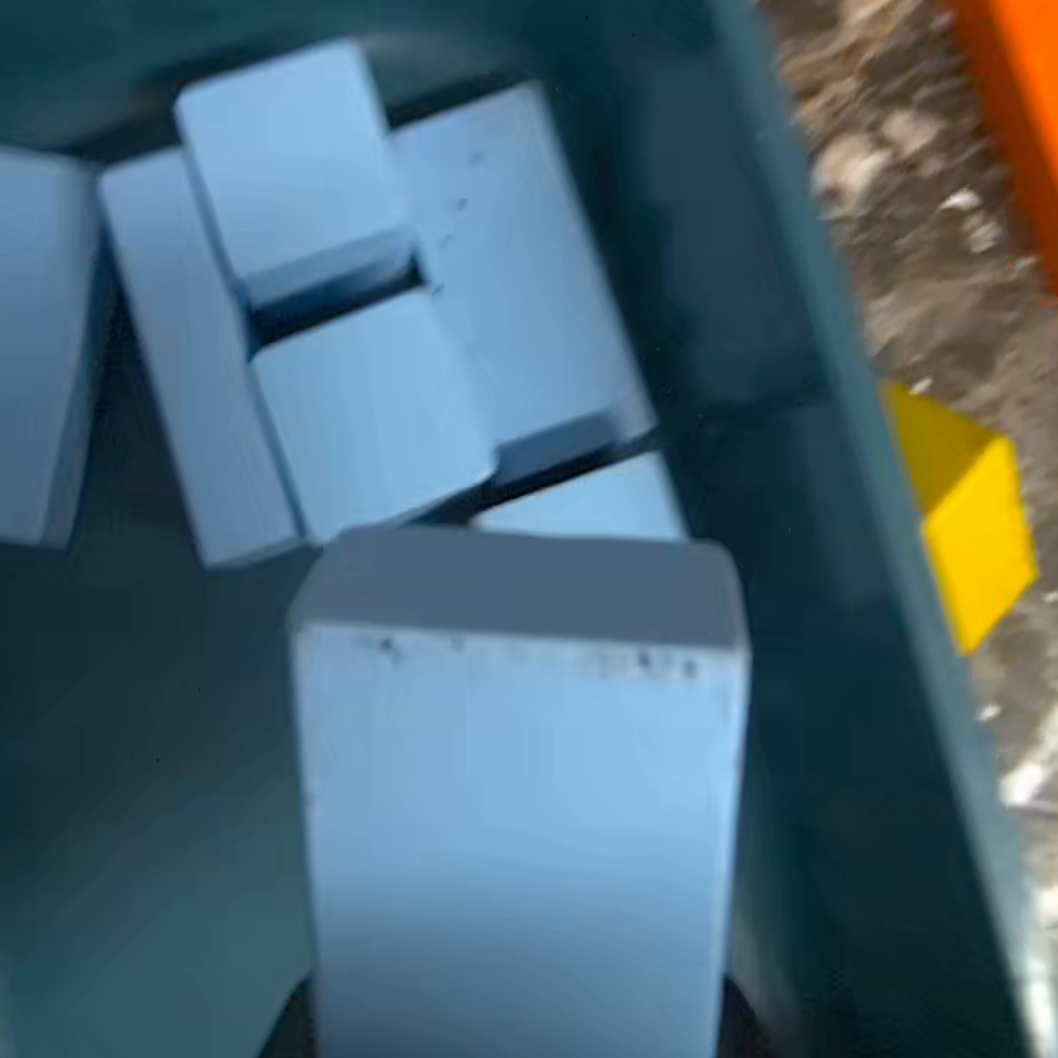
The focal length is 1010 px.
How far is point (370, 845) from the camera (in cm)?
6.6
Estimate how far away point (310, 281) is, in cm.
16.5
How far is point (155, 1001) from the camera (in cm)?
17.0
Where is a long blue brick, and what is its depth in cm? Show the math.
Location: (179, 296)
Opposite edges: (141, 158), (257, 558)
Size in pixels = sqrt((257 - 141)^2 + (558 - 158)^2) = 416 px
Actual size: about 6.1 cm
Depth = focal length * actual size / size in pixels = 1010 * 6.1 / 416 = 14.8 cm
